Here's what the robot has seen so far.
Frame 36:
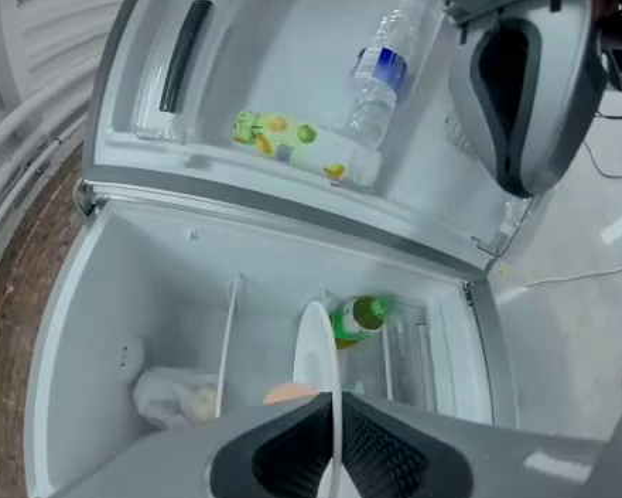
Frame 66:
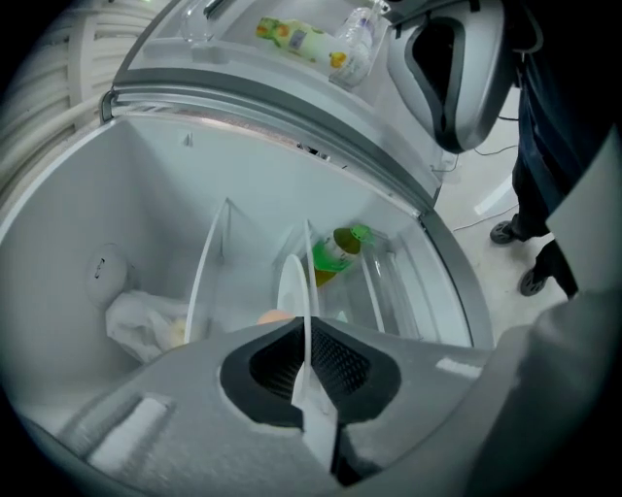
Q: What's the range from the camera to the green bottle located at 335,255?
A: Approximately 37.8cm
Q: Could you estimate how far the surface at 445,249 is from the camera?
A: Approximately 32.4cm
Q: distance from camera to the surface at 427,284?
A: Approximately 33.0cm
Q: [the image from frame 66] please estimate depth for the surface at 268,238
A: Approximately 43.5cm
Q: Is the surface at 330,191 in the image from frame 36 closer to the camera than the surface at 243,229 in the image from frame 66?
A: Yes
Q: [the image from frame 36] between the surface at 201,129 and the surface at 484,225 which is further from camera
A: The surface at 484,225
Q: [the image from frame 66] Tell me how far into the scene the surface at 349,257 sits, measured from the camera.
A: Approximately 37.8cm
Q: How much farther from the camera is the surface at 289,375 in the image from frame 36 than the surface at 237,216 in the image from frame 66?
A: 27.5cm
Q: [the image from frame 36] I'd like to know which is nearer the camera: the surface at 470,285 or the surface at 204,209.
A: The surface at 204,209
